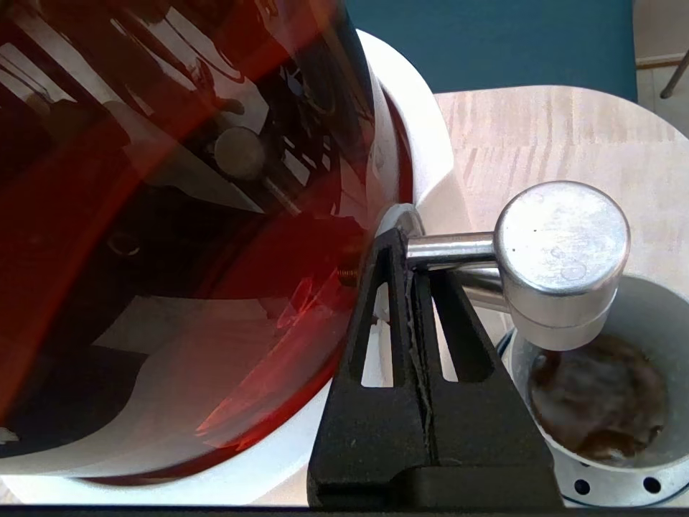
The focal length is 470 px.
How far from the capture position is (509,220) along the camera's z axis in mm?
89

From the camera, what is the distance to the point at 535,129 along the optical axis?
393 millimetres

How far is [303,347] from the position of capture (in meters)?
0.120

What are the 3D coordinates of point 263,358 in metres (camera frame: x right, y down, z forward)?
(-0.020, 0.024, 0.113)

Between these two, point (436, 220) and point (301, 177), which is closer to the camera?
point (301, 177)

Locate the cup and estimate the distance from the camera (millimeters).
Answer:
(688, 360), 189 millimeters

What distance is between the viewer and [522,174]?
1.262ft

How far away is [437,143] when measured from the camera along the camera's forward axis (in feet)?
0.470

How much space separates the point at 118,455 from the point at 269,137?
0.087 metres

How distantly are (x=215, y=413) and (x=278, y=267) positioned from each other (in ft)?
0.138

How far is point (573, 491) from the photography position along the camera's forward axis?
9.67 inches

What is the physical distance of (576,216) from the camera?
0.086 m

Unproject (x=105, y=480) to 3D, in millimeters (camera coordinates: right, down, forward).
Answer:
(-70, 65, 137)

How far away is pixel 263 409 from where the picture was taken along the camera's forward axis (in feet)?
0.403

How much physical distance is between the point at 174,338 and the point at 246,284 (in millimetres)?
18

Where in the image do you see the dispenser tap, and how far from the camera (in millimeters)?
(563, 262), 83 millimeters

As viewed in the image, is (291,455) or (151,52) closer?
(151,52)

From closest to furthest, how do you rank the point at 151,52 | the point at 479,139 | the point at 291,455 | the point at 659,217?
the point at 151,52, the point at 291,455, the point at 659,217, the point at 479,139

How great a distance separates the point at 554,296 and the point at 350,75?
0.071m
